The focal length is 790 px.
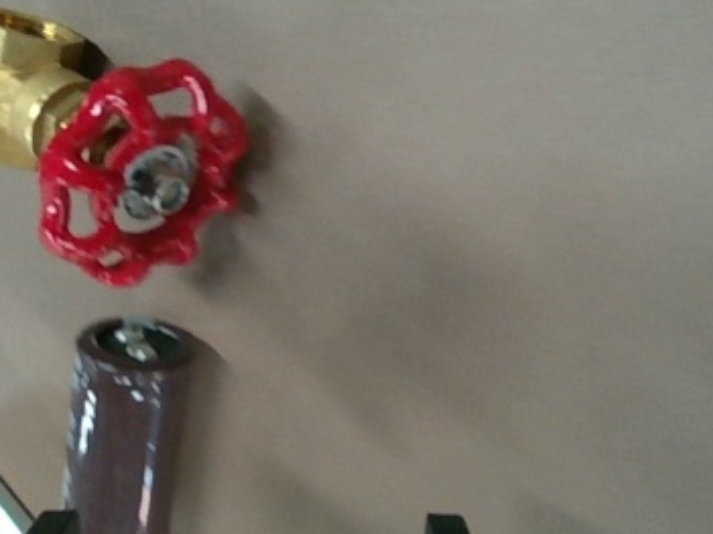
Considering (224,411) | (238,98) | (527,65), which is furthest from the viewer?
(224,411)

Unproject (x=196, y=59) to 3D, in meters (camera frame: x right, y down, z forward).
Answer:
(-0.039, -0.050, 0.187)

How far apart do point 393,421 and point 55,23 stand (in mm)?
131

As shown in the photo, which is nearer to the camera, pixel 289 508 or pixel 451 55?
pixel 451 55

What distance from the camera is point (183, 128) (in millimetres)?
160

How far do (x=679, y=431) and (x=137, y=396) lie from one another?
4.86 inches

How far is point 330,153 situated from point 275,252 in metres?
0.029

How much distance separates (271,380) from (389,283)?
0.043m

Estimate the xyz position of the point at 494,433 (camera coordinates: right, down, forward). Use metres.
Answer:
(0.032, 0.039, 0.186)

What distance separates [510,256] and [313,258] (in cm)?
4.6

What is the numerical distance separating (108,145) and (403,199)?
0.065m

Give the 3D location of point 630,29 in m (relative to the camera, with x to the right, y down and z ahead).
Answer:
(0.053, -0.046, 0.156)

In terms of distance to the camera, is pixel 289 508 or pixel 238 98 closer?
pixel 238 98

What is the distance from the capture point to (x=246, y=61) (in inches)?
7.20

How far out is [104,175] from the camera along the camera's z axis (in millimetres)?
150

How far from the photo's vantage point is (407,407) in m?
0.192

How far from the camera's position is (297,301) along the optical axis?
0.194 m

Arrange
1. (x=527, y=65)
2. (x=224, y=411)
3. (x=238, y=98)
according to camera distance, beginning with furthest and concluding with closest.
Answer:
(x=224, y=411)
(x=238, y=98)
(x=527, y=65)

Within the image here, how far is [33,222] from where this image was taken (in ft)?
0.709

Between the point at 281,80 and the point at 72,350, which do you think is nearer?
the point at 281,80

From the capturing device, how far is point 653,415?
0.566 ft

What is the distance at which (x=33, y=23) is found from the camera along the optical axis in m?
0.193

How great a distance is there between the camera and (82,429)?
19.3 centimetres
